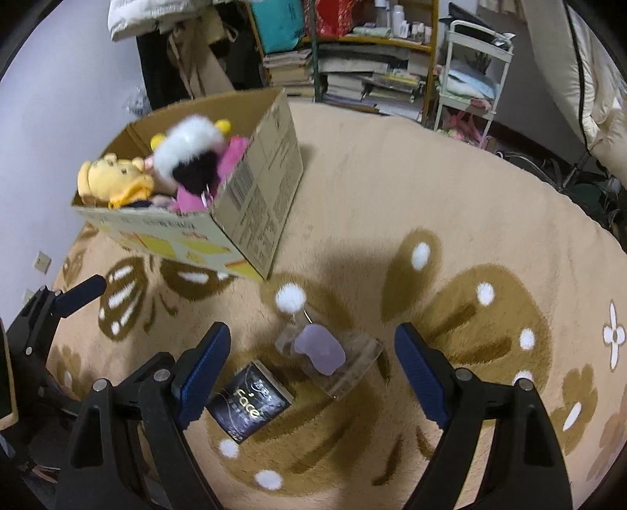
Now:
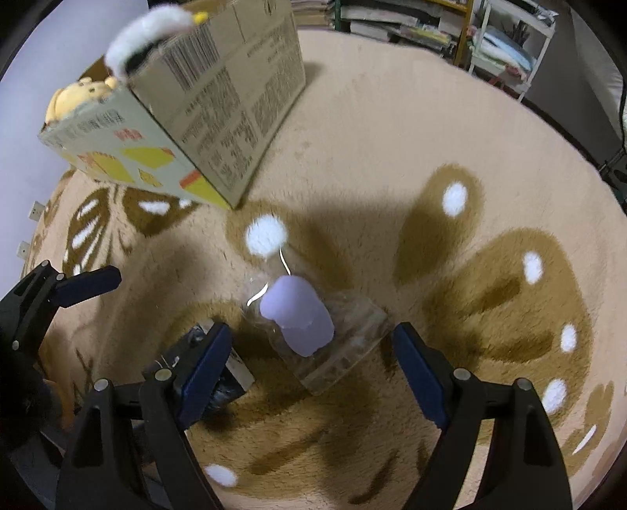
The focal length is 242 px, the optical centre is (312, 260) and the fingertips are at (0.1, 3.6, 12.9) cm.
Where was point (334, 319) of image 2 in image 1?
[344, 348]
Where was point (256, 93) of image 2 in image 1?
[275, 196]
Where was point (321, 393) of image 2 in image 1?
[341, 399]
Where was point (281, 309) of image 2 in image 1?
[308, 345]
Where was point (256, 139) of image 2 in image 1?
[276, 228]
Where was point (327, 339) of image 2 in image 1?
[341, 362]
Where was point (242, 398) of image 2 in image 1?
[285, 412]
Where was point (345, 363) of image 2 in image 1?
[355, 376]
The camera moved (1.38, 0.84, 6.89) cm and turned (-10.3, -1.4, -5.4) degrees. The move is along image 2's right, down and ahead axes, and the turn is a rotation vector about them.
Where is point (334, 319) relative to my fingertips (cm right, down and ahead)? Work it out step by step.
In image 1: (344, 348)
Lens distortion: too large to triangulate
Depth by eye ≈ 12.4 cm
Right of the camera = (x − centre x) × depth ÷ focal length = (334 − 312) × 12.4 ÷ 242 = 1.1 cm
Down from the camera = (y − centre y) × depth ÷ focal length = (319 − 260) × 12.4 ÷ 242 = 3.0 cm
From the fingertips = (right, down, depth) − fingertips = (1.1, 3.0, 12.4) − (0.1, 3.6, 12.9) = (1.0, -0.6, -0.5) cm
Would closing now pinch that exact spot? yes
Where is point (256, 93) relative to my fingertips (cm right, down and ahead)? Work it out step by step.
In image 1: (275, 196)
Lens distortion: too large to triangulate
Depth by eye ≈ 12.1 cm
Right of the camera ≈ -3.4 cm
Down from the camera ≈ -10.3 cm
From the fingertips = (right, down, depth) − fingertips = (-3.4, -10.3, 12.1) − (0.1, 3.6, 12.9) = (-3.5, -13.9, -0.8) cm
Would closing now pinch that exact spot? no
